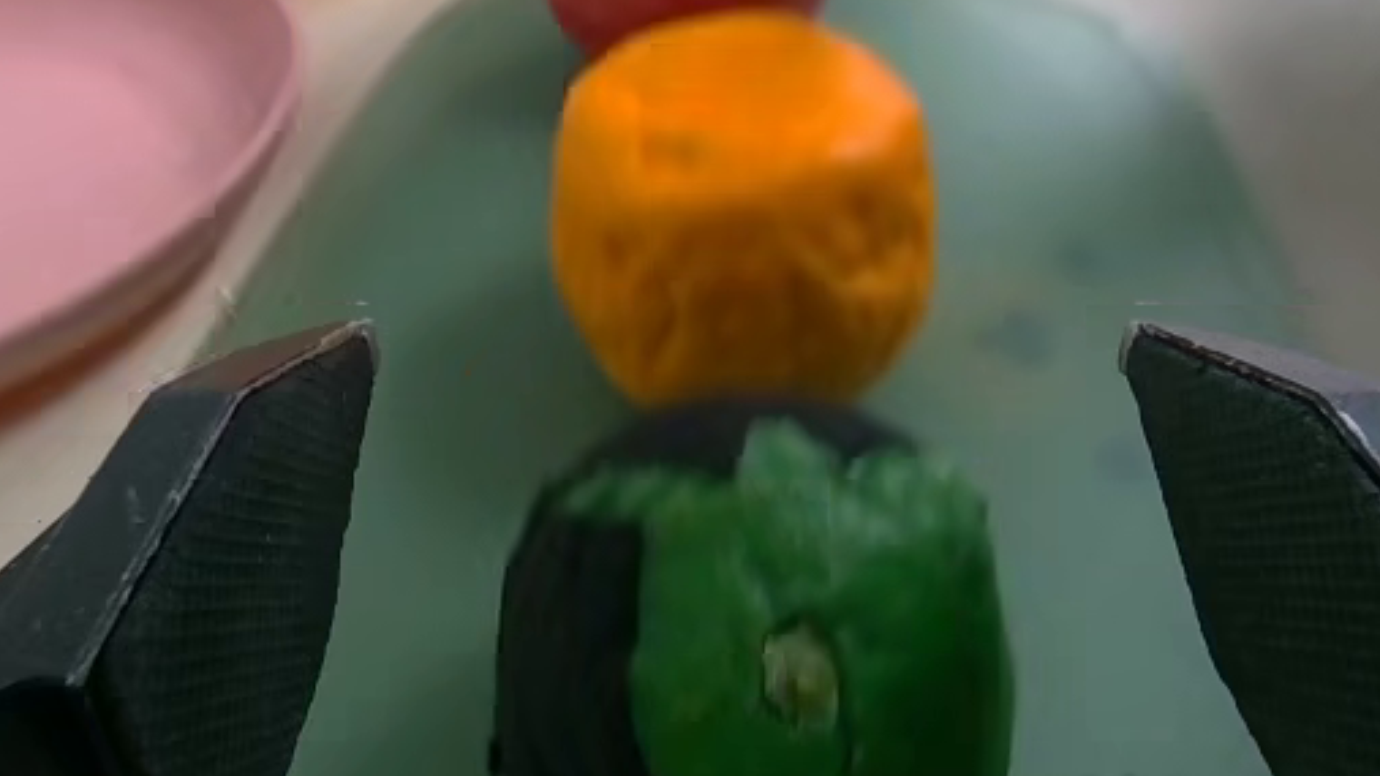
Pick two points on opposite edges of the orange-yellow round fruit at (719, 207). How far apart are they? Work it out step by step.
True size ~ 6.0 cm
Edge pixels: (554, 212), (935, 201)
Size in pixels = sqrt((935 - 554)**2 + (212 - 201)**2) = 381 px
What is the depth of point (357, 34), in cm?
29.9
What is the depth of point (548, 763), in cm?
10.5
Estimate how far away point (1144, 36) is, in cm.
29.4
